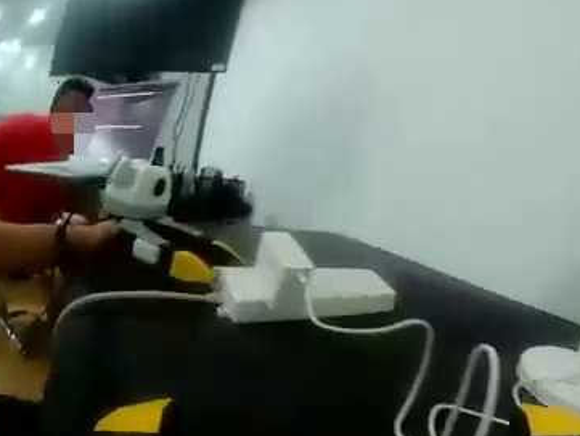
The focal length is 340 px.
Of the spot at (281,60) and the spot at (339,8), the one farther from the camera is the spot at (281,60).
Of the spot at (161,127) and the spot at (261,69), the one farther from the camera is the spot at (261,69).
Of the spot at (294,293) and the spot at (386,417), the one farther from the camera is the spot at (294,293).
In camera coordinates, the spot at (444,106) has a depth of 731 mm.
